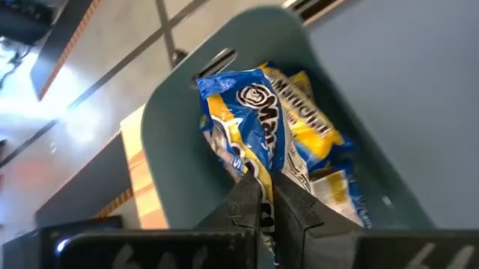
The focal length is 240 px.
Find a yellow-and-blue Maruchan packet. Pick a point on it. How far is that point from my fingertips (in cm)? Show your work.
Where the fingertips would meet: at (264, 179), depth ≈ 11.0 cm
Yellow-and-blue Maruchan packet: at (245, 128), depth ≈ 10.4 cm
Ahead = object depth - fingertip depth = 10.4 - 11.0 = -0.6 cm
Right of the fingertips ≈ -0.9 cm
Down from the fingertips ≈ -2.3 cm
Straight-line distance = √(ahead² + right² + down²) = √((-0.6)² + (-0.9)² + (-2.3)²) = 2.5 cm
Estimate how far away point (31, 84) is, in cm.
289.0
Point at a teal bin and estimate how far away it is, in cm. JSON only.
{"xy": [263, 33], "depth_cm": 21.4}
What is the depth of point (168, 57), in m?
1.703
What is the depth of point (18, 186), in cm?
282.9
